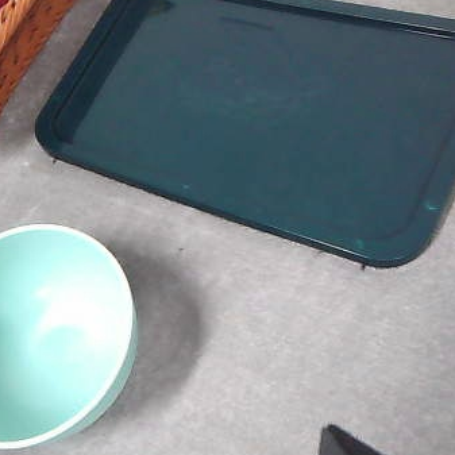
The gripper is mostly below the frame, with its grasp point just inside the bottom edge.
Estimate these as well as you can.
If I want the fingers aimed exactly at the dark tray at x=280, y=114, how do I shift them without going forward? A rough figure will do. About 0.08 m right and 0.04 m up.
Would the gripper have to move left or right to meet the green bowl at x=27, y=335? For the green bowl, it's left.
Along the approach direction, how far must the gripper still advance to reach the dark tray? A rough figure will do. Estimated 0.29 m.
Along the approach direction, how far must the gripper still advance to reach the green bowl? A rough figure will do. About 0.23 m along the axis.
